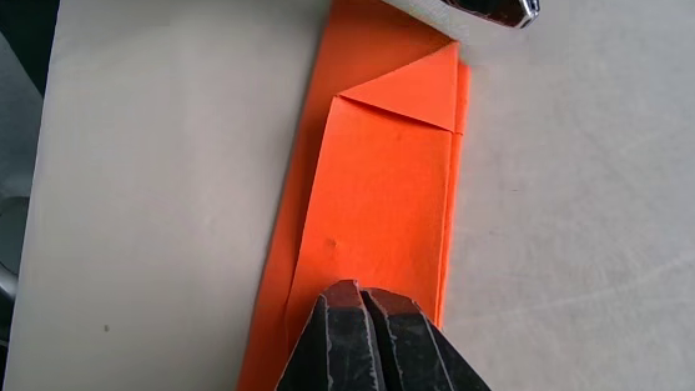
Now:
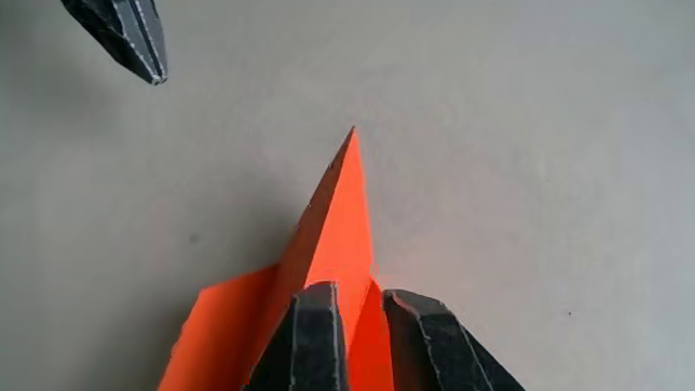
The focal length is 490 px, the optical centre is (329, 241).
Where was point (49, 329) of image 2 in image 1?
[179, 142]
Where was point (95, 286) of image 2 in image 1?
[242, 91]
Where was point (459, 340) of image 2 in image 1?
on the gripper
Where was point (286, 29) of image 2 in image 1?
out of view
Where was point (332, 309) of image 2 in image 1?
on the gripper
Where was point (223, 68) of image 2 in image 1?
out of view
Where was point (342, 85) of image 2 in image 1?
out of view
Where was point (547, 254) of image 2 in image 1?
out of view
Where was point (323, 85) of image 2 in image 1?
out of view
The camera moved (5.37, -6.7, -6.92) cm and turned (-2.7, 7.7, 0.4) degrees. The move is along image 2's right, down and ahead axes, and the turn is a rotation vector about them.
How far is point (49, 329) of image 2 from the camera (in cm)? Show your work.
Match in image 1: (179, 142)
Lens distortion: small
Without the rotation = (179, 142) rotated by (2.7, -7.7, -0.4) degrees = (100, 113)
Disparity in y = 113 - 329 = -216 px
Pixels from centre = 113 - 241 = -128 px
Depth = (focal length * move down - pixels from centre * move ahead) / disparity = (490 * (-6.7) - (-128) * (-6.92)) / (-216) = (-3283 - 885.76) / (-216) = -4168.76 / (-216) = 19.3 cm
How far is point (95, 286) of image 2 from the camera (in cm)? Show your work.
Match in image 1: (242, 91)
Lens distortion: small
Without the rotation = (242, 91) rotated by (2.7, -7.7, -0.4) degrees = (169, 61)
Disparity in y = 61 - 286 = -225 px
Pixels from centre = 61 - 241 = -180 px
Depth = (focal length * move down - pixels from centre * move ahead) / disparity = (490 * (-6.7) - (-180) * (-6.92)) / (-225) = (-3283 - 1245.6) / (-225) = -4528.6 / (-225) = 20.1 cm
